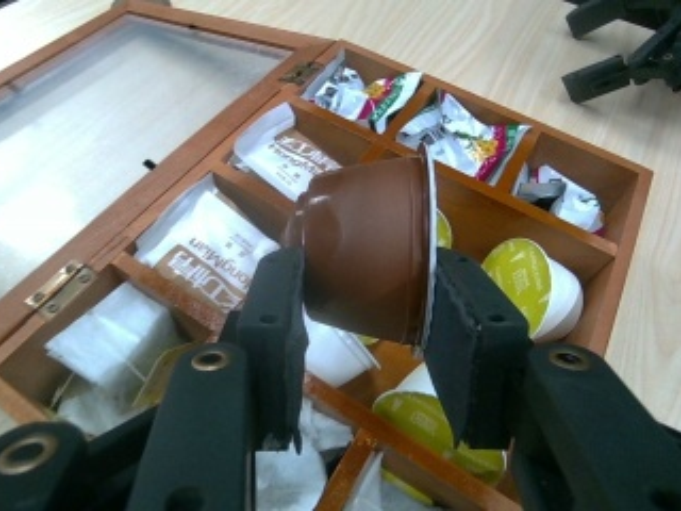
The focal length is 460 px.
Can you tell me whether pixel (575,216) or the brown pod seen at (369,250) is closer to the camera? the brown pod seen at (369,250)
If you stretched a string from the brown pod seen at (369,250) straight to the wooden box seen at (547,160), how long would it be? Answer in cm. 20.7 centimeters
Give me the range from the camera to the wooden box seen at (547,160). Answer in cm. 26.4 centimeters
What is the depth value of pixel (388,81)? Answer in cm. 27.8 centimeters
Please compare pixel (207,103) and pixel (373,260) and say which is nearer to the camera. pixel (373,260)
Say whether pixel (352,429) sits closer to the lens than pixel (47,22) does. yes
